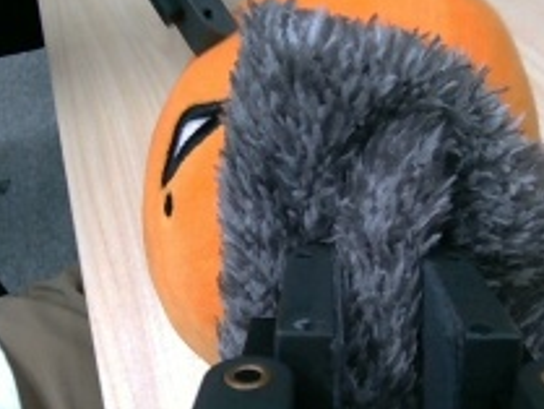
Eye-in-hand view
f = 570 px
**Question:** Range to the spot at (x=422, y=50)?
**Answer:** 8.8 cm.

**Question:** For this image, determine the depth of the spot at (x=459, y=397).
**Answer:** 6.7 cm.

**Question:** Find the distance between the spot at (x=527, y=29) and the camera.
**Answer:** 26.6 cm.

**Question:** In this picture, how far from the camera is the spot at (x=258, y=379)?
**Answer:** 6.6 cm.

**Question:** How far into the scene is the spot at (x=430, y=89), counting from the camera?
**Answer:** 8.7 cm.

**Question:** I'm trying to figure out how much farther back the spot at (x=58, y=196) is than the spot at (x=214, y=386). Any idea?
**Answer:** 121.7 cm.

**Question:** What distance separates the spot at (x=258, y=379) from the spot at (x=527, y=29)?
**Answer:** 25.7 cm.

